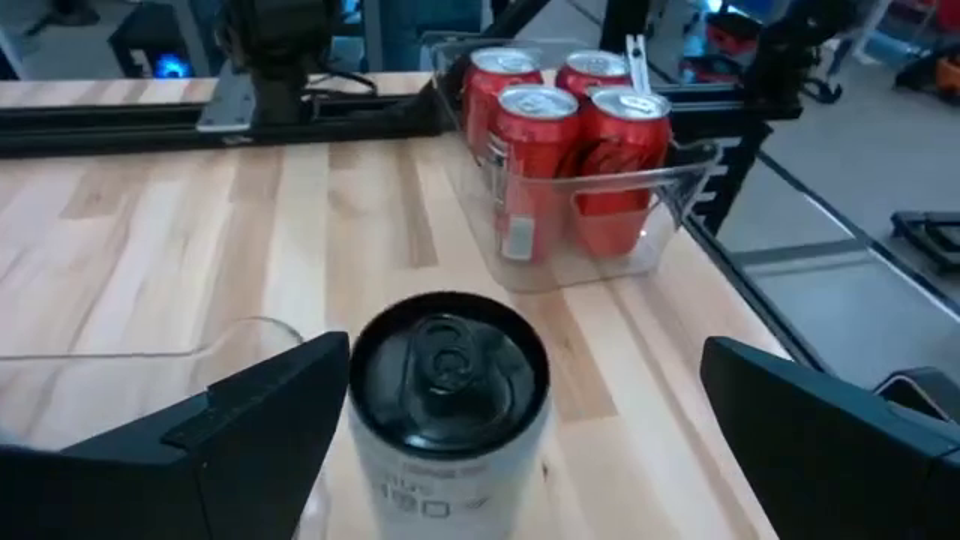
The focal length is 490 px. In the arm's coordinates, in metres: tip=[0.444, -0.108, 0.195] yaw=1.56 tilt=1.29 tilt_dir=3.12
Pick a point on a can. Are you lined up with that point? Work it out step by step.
Can: at (447, 398)
Going straight down, the gripper lands at: (522, 425)
Error right in the picture ≈ -0.019 m
Error up in the picture ≈ 0.006 m
Picture right, in the arm's axes = (cos(yaw), sin(yaw)) = (cos(1.56), sin(1.56)) = (0.011, 1.000)
Picture up, in the arm's axes = (-sin(yaw), cos(yaw)) = (-1.000, 0.011)
Move = error right × picture right + error up × picture up = -0.019 × (0.011, 1.000) + 0.006 × (-1.000, 0.011) = (-0.006, -0.019) m
Goal = tip + move = (0.444, -0.108) + (-0.006, -0.019) = (0.438, -0.127) m
Distance to move = √((-0.006)² + (-0.019)²) = 0.01992 m
Lined up (within 0.02 m)? 0.01992 < 0.02, so yes
